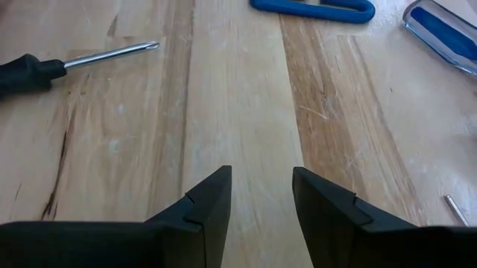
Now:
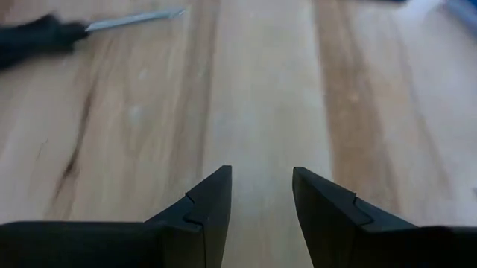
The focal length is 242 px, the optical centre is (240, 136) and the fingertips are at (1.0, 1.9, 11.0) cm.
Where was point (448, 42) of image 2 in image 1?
[408, 59]
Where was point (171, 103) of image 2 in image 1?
[149, 134]
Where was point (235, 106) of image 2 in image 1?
[212, 133]
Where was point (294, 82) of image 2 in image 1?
[267, 105]
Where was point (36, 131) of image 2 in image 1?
[13, 172]
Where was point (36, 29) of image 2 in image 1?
[15, 69]
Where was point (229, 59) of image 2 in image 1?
[204, 87]
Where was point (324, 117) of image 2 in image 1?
[298, 137]
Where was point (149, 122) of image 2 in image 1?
[128, 154]
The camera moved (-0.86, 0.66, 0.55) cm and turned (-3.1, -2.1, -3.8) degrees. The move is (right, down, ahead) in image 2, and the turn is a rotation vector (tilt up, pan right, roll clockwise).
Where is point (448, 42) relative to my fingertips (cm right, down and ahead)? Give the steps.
Same point in image 1: (408, 59)
Lens distortion: small
Without the rotation = (408, 59) rotated by (3.1, 2.1, 3.8) degrees = (430, 54)
Parallax in x = 430 - 448 = -18 px
Pixels from centre = 430 - 240 = 190 px
Depth = (focal length * move right - pixels from centre * move ahead) / parallax = (242 * (-0.86) - 190 * 0.55) / (-18) = (-208.12 - 104.5) / (-18) = -312.62 / (-18) = 17.4 cm
Right of the camera: about 15.1 cm
Down from the camera: about -6.9 cm
From the fingertips = (right, down, depth) - fingertips = (15.1, -6.9, 17.4) - (1.0, 1.9, 11.0) = (14.1, -8.8, 6.4) cm
Between the fingers? no
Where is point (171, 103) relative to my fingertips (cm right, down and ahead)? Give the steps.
Same point in image 1: (149, 134)
Lens distortion: small
Without the rotation = (149, 134) rotated by (3.1, 2.1, 3.8) degrees = (160, 115)
Parallax in y = 115 - 103 = 12 px
Pixels from centre = 115 - 136 = -21 px
Depth = (focal length * move down - pixels from centre * move ahead) / parallax = (242 * 0.66 - (-21) * 0.55) / 12 = (159.72 - (-11.55)) / 12 = 171.27 / 12 = 14.3 cm
Right of the camera = (x - centre x) * depth / focal length = (171 - 240) * 14.3 / 242 = -4.1 cm
Down from the camera = (y - centre y) * depth / focal length = (103 - 136) * 14.3 / 242 = -2.0 cm
From the fingertips = (right, down, depth) - fingertips = (-4.1, -2.0, 14.3) - (1.0, 1.9, 11.0) = (-5.1, -3.9, 3.3) cm
Between the fingers? no
